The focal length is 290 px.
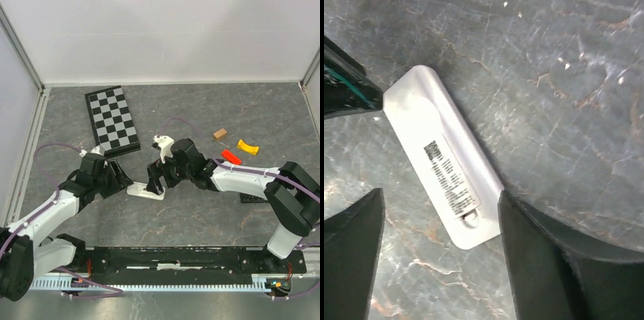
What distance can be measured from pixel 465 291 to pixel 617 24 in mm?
201

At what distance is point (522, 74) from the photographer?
19.5cm

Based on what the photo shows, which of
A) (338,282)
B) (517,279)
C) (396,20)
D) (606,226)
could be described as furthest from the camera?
(396,20)

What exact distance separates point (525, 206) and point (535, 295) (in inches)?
1.38

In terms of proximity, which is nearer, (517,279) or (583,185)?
(517,279)

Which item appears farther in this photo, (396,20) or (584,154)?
(396,20)

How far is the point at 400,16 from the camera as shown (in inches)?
8.83

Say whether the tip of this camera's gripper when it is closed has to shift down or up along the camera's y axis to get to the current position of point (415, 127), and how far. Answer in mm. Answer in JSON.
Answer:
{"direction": "up", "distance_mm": 40}

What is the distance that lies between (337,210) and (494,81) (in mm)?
183

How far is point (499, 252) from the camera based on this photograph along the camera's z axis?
0.204 meters

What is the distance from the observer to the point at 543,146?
19.3 cm

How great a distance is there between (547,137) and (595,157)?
3.0 cm

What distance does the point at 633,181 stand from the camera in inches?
6.99

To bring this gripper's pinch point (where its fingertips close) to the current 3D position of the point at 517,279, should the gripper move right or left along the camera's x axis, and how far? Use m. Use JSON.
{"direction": "right", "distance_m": 0.035}

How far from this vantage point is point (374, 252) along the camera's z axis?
12.3 cm

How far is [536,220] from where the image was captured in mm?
103

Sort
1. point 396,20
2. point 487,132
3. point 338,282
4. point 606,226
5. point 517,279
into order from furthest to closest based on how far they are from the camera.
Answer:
point 396,20 > point 487,132 > point 606,226 > point 517,279 > point 338,282

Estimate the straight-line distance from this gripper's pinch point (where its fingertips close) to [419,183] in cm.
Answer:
8.1

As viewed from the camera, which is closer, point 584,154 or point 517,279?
point 517,279

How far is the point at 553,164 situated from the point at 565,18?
90 mm

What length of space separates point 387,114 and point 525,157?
106 mm

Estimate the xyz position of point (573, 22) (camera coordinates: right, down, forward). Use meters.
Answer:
(0.054, -0.084, 0.185)

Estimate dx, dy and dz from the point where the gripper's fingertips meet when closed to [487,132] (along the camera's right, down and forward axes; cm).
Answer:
(2.4, -3.7, 5.6)

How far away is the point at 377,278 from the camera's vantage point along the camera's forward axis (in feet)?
0.787

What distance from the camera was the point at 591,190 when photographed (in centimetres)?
18.5

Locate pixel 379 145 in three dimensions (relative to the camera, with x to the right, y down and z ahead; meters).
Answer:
(-0.089, -0.012, 0.235)

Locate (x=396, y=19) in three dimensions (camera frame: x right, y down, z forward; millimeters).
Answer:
(-70, -114, 225)
